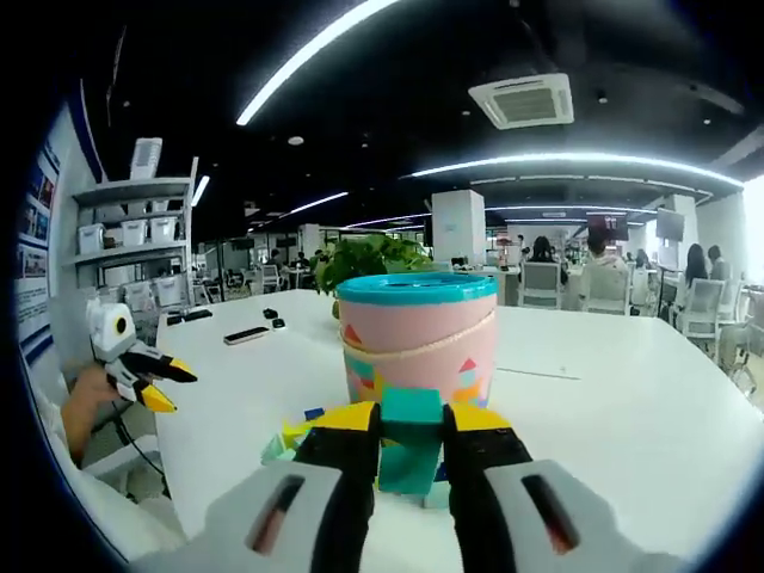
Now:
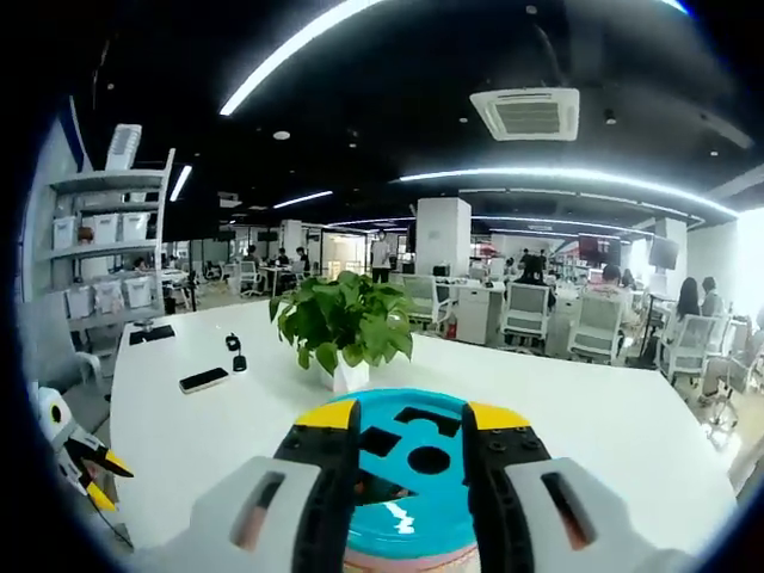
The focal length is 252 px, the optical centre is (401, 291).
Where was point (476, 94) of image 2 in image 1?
[474, 88]
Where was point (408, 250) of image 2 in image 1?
[426, 245]
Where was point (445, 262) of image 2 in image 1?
[463, 253]
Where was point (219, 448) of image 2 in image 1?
[263, 370]
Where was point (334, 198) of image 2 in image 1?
[350, 199]
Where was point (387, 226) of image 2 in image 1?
[404, 224]
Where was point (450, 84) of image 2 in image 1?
[449, 80]
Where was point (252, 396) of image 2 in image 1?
[292, 341]
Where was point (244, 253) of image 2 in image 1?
[263, 261]
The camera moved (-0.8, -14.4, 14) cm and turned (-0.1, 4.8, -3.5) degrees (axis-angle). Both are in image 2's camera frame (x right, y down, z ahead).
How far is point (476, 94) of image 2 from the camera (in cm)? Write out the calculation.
In image 1: (474, 88)
Lens distortion: too large to triangulate
Depth by eye ≈ 151.5 cm
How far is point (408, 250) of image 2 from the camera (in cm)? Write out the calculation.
In image 1: (426, 245)
Lens distortion: small
Without the rotation = (426, 245) rotated by (0.1, -4.8, 3.5) degrees = (408, 246)
Disparity in y = 246 - 250 = -4 px, too small to triangulate
Depth by eye ≈ 525.9 cm
